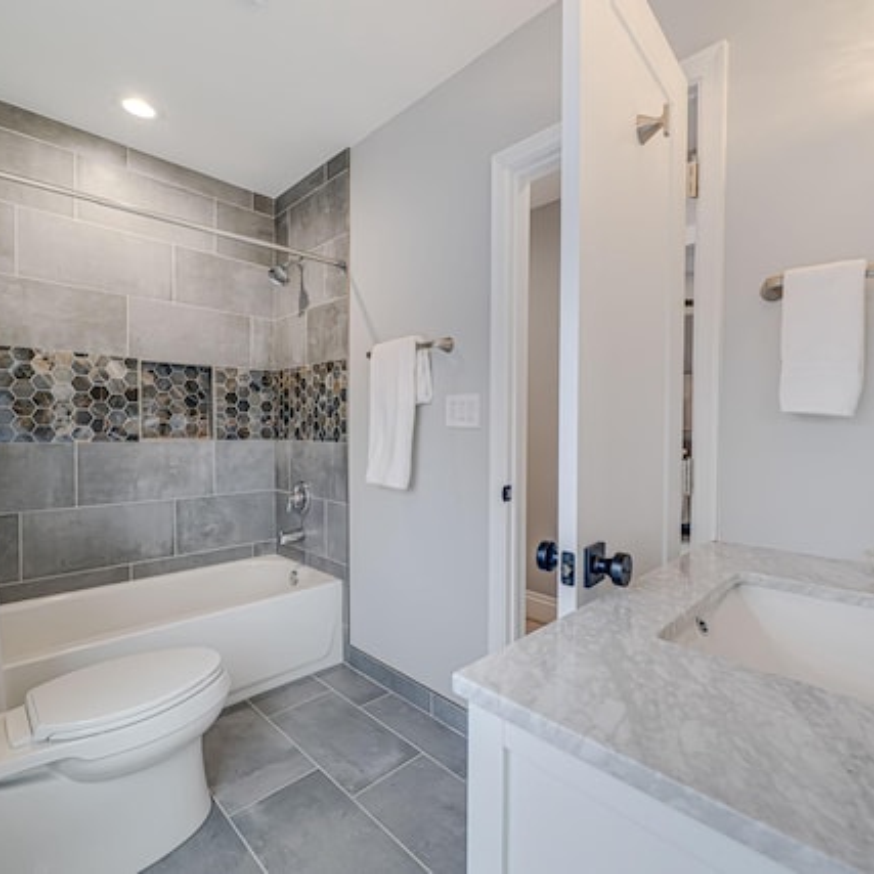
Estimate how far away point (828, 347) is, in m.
1.07
